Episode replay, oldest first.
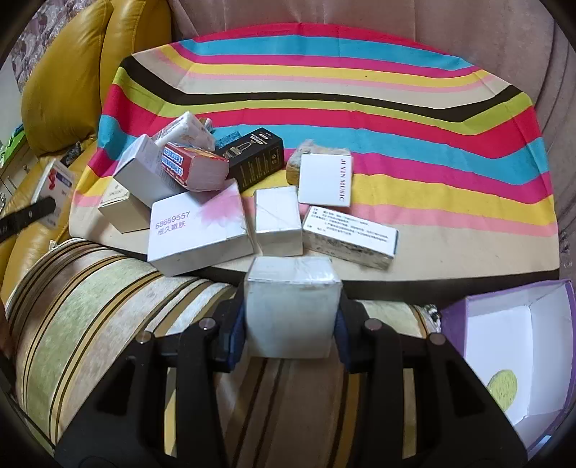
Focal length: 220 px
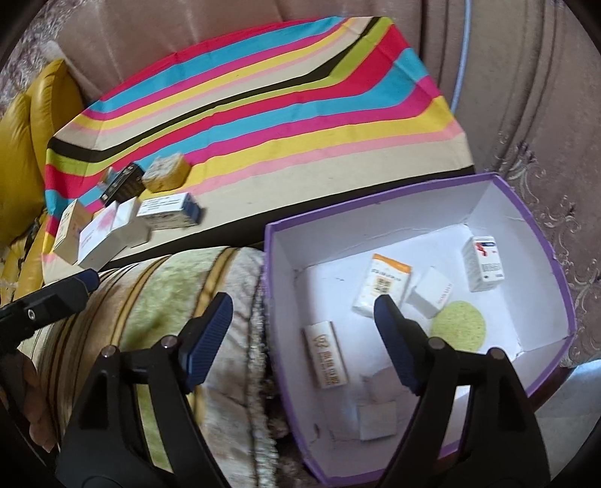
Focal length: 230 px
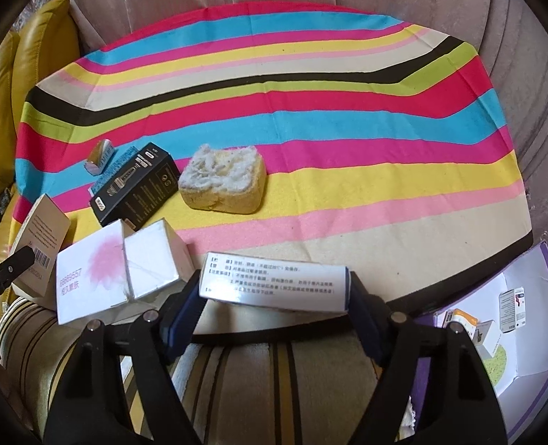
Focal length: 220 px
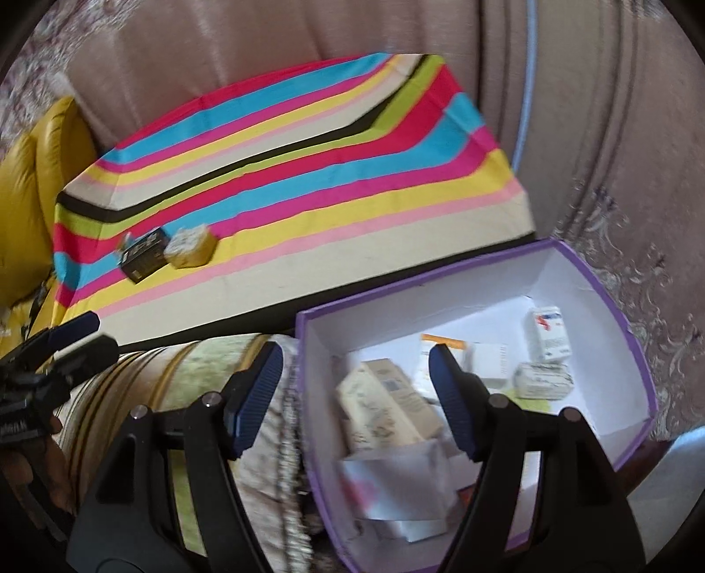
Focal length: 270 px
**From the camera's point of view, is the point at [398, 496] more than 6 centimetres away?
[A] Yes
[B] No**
A

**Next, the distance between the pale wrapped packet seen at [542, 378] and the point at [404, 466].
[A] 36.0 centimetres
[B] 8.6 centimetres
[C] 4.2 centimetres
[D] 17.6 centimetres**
D

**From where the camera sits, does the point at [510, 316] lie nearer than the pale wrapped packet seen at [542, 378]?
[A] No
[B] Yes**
A

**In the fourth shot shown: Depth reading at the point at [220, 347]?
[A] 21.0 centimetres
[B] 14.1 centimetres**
A

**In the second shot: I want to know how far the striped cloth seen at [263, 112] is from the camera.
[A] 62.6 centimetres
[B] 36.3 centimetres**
B

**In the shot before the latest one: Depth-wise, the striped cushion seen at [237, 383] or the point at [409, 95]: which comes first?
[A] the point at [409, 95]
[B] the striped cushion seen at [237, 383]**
B

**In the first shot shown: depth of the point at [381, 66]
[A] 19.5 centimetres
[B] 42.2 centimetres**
B

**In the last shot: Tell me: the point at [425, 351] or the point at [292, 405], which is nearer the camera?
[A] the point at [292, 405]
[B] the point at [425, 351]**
A

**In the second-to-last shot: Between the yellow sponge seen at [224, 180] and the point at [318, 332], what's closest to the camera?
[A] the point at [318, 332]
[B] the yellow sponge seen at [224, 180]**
A

